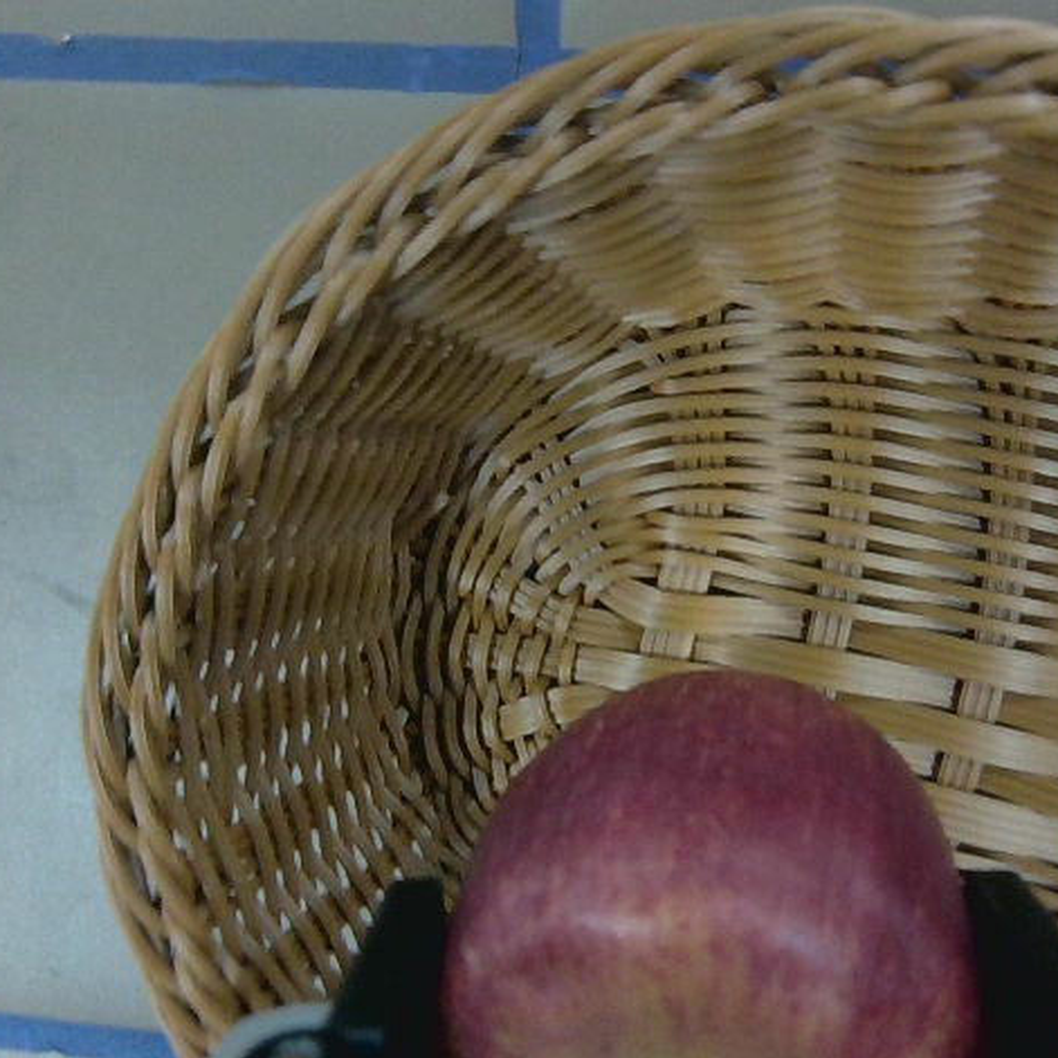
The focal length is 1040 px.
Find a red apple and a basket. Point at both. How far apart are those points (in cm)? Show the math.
Red apple: pixel (715, 886), depth: about 11.7 cm
Basket: pixel (874, 358), depth: about 21.4 cm
Gap across the image: about 8.6 cm
Depth gap = 21.4 - 11.7 = 9.7 cm
Total distance = sqrt(gap across the image^2 + depth gap^2) = sqrt(8.6^2 + 9.7^2) = 13.0 cm
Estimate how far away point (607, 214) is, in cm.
17.5
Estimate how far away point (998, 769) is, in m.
0.222
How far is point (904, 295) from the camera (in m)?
0.204
